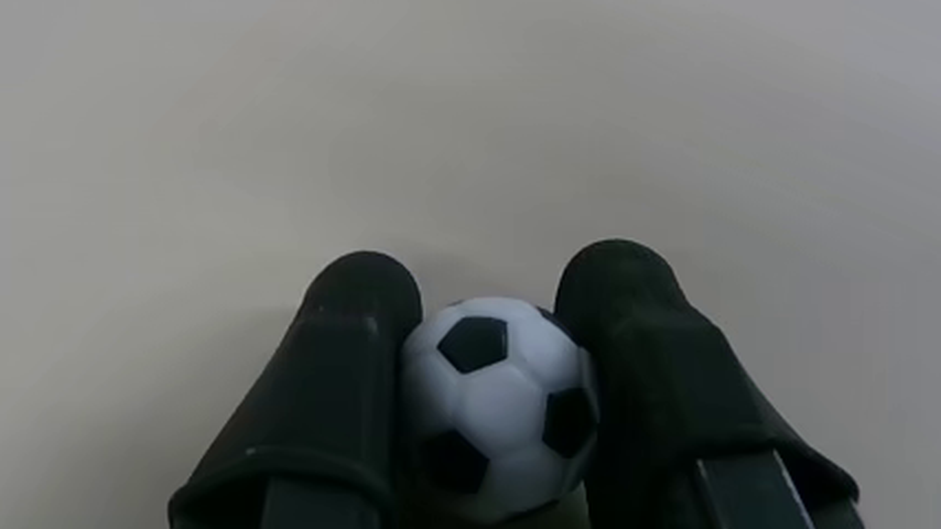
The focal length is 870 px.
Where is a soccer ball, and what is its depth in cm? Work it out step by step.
Location: (499, 406)
Edges: (492, 299), (510, 519)
Apparent span = √((510 - 492)² + (519 - 299)²) = 221 px
Physical span ≈ 2.0 cm
Distance from the camera = focal length × physical span / apparent span = 870 × 2.0 / 221 = 7.9 cm
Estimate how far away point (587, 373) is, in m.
0.08
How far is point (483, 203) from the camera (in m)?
0.12
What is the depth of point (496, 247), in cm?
11.3
